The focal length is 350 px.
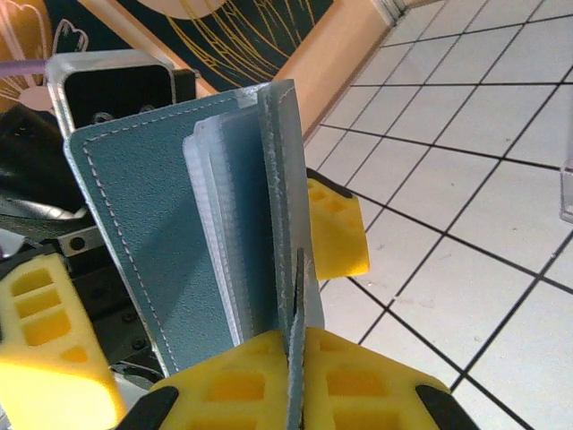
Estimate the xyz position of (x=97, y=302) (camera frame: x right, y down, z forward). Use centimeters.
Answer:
(-8.3, 3.7, 15.4)

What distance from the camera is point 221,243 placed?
0.275 ft

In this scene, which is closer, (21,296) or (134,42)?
(21,296)

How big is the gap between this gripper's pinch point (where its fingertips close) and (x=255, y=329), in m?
0.012

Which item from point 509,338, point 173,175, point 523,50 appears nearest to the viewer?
point 173,175

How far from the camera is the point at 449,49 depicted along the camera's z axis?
54.2 cm

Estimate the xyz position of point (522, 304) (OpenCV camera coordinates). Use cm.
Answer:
(19.1, 6.9, 28.3)

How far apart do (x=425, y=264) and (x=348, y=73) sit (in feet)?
1.771

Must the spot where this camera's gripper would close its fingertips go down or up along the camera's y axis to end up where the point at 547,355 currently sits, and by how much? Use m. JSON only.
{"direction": "down", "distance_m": 0.064}

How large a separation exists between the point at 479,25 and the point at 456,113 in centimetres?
17.7

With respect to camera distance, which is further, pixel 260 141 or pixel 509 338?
pixel 509 338

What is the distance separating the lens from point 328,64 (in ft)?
2.549

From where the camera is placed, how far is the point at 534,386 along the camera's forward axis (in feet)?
0.819

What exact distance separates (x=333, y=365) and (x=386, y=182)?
1.436ft

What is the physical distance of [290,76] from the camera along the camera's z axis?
2.476ft

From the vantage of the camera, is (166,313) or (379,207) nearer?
(166,313)

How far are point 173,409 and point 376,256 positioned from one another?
0.386 m

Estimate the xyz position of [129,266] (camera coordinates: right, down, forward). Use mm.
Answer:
(-47, 14, 105)

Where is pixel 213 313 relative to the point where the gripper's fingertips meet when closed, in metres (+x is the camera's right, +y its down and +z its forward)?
(-0.026, -0.003, 0.025)

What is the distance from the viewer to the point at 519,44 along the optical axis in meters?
0.441

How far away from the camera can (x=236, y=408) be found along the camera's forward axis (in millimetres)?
58

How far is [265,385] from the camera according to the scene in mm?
66

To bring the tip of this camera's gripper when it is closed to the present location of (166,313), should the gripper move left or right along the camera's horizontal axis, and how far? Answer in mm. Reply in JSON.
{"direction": "left", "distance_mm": 41}

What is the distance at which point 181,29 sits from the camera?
649 millimetres

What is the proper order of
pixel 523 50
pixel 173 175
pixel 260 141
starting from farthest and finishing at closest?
pixel 523 50 → pixel 173 175 → pixel 260 141

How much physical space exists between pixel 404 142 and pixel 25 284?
476 millimetres

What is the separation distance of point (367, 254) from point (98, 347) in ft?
0.342
